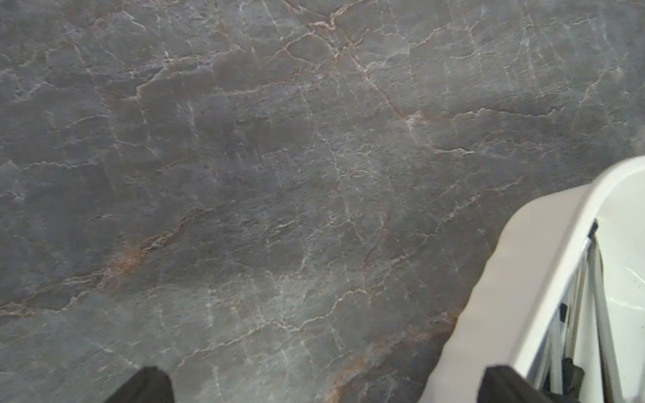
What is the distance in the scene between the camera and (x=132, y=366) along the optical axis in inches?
6.45

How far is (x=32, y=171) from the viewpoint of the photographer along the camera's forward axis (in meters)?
0.162

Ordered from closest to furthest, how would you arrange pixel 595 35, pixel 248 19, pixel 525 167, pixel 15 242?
pixel 15 242 < pixel 248 19 < pixel 525 167 < pixel 595 35

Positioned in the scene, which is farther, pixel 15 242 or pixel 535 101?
pixel 535 101

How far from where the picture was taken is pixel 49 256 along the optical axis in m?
0.161

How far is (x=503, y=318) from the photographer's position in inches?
6.09

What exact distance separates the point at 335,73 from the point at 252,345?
0.440 ft

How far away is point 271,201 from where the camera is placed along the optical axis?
0.601ft

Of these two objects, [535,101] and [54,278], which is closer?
[54,278]

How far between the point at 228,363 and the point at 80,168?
10.7 centimetres

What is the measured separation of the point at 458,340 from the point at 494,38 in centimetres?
16.3

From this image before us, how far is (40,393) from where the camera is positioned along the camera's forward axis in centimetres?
15.6

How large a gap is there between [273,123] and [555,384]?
19.1 cm

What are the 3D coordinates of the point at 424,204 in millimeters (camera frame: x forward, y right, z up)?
(200, 54, -1)

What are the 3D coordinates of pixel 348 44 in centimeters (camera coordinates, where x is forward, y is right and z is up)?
(20.0, 1.4, 8.1)

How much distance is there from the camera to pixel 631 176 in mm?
153

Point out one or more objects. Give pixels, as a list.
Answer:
- storage box (547, 216)

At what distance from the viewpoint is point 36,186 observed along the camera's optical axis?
162mm
